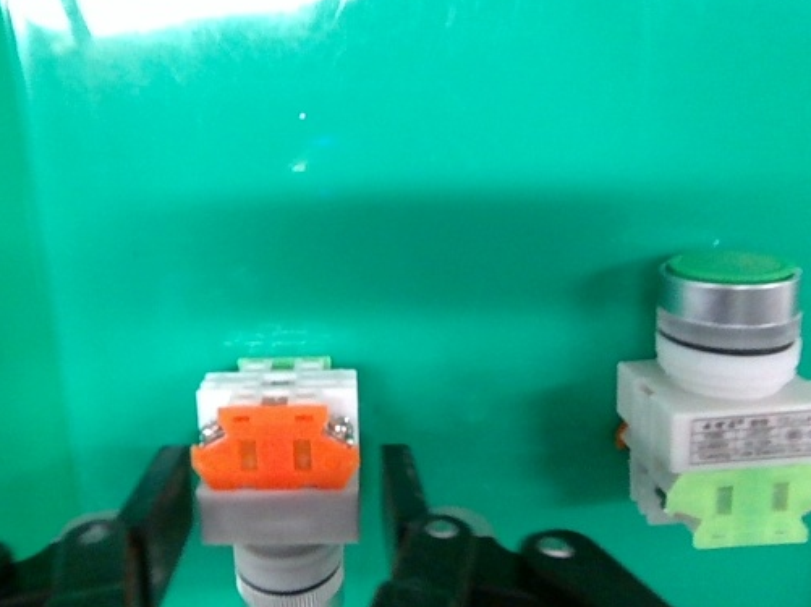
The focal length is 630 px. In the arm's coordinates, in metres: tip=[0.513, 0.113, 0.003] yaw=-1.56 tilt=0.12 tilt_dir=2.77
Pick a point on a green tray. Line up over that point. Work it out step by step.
Green tray: at (178, 125)
Spot straight below the gripper: (285, 506)
Error right in the picture ≈ -0.022 m
Error up in the picture ≈ 0.097 m
Picture right, in the arm's axes = (cos(yaw), sin(yaw)) = (cos(-1.56), sin(-1.56)) = (0.011, -1.000)
Picture up, in the arm's axes = (-sin(yaw), cos(yaw)) = (1.000, 0.011)
Move = error right × picture right + error up × picture up = -0.022 × (0.011, -1.000) + 0.097 × (1.000, 0.011) = (0.097, 0.023) m
Goal = tip + move = (0.513, 0.113) + (0.097, 0.023) = (0.610, 0.136) m
Length of the move = √(0.097² + 0.023²) = 0.100 m
Already lined up (within 0.02 m)? 0.100 ≥ 0.02, so no
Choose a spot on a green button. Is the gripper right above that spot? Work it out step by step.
Green button: at (700, 266)
Spot straight below the gripper: (285, 506)
Error right in the picture ≈ 0.098 m
Error up in the picture ≈ 0.064 m
Picture right, in the arm's axes = (cos(yaw), sin(yaw)) = (cos(-1.56), sin(-1.56)) = (0.011, -1.000)
Picture up, in the arm's axes = (-sin(yaw), cos(yaw)) = (1.000, 0.011)
Move = error right × picture right + error up × picture up = 0.098 × (0.011, -1.000) + 0.064 × (1.000, 0.011) = (0.065, -0.097) m
Goal = tip + move = (0.513, 0.113) + (0.065, -0.097) = (0.578, 0.016) m
Length of the move = √(0.065² + (-0.097)²) = 0.117 m
Lined up (within 0.02 m)? 0.117 ≥ 0.02, so no
